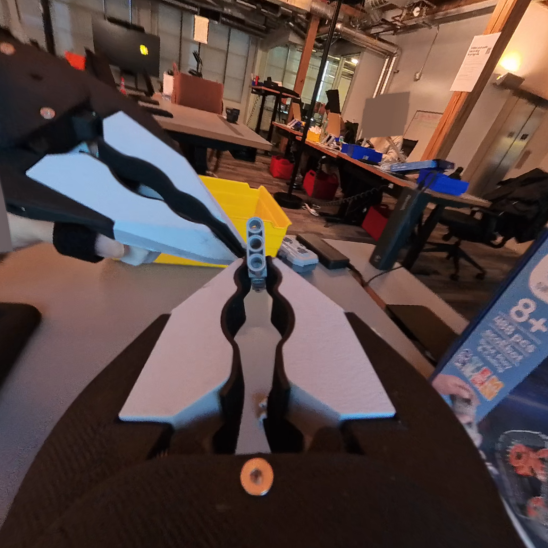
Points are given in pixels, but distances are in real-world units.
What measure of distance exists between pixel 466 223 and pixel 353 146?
1.229 m

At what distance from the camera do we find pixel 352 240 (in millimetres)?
2938

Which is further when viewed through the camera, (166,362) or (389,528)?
(166,362)

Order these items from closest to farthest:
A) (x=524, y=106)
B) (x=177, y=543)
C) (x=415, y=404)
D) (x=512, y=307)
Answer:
(x=177, y=543) < (x=415, y=404) < (x=512, y=307) < (x=524, y=106)

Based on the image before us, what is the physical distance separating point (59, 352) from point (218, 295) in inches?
10.75

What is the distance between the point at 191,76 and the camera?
235.6 centimetres

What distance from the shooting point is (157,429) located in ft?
0.196

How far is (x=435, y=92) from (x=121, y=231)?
6611 millimetres

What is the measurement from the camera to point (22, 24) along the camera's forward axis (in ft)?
15.993

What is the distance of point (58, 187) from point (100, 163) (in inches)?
0.89

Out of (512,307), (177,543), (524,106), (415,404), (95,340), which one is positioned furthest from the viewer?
(524,106)

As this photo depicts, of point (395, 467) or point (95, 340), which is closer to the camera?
point (395, 467)

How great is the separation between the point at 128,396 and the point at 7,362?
0.278 meters

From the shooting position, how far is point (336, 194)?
420.9 centimetres

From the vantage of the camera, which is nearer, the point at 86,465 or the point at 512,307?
the point at 86,465

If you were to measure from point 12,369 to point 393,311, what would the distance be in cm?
52.6

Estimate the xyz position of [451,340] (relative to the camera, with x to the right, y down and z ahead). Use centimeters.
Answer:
(29.1, 11.1, 47.1)

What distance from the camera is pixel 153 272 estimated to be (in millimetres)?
429

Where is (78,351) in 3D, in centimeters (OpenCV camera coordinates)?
(-20.5, 8.1, 28.1)

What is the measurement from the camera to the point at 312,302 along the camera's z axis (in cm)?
10.0

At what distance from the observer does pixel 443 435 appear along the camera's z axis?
61mm

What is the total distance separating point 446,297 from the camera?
91.02 inches

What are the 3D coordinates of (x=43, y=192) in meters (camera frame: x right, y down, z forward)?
(-0.098, -0.035, 0.116)
